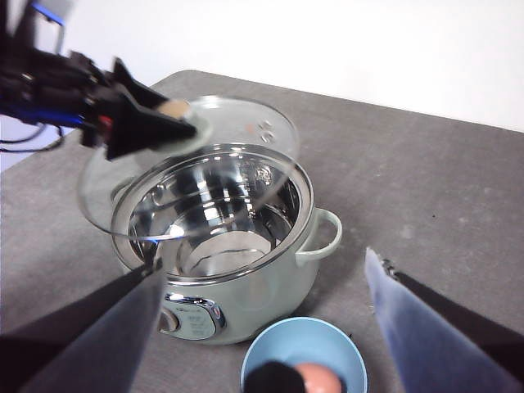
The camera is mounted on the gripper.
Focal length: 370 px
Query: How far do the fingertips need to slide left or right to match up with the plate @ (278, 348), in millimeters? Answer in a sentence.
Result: For the fingers to line up with the plate @ (278, 348), the hand should shift 12mm right.
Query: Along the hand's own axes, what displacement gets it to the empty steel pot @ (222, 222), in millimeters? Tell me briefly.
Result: The gripper should go 68mm left, 162mm down and 379mm forward.
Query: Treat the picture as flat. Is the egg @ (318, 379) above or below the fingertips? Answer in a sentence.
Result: The egg @ (318, 379) appears below the fingertips in the picture.
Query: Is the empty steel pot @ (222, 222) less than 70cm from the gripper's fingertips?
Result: yes
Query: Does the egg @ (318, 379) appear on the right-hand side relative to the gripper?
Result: yes
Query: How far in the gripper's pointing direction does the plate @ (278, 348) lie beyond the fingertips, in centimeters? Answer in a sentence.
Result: Depth-wise, along the approach, the plate @ (278, 348) lies in front of the fingers by 20.2cm.
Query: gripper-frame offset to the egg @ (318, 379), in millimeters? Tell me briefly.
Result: Move 50mm right, 231mm down and 161mm forward.
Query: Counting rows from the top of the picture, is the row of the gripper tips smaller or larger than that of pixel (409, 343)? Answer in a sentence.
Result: The row number is smaller for the gripper tips.
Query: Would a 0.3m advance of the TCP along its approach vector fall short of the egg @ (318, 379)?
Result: no
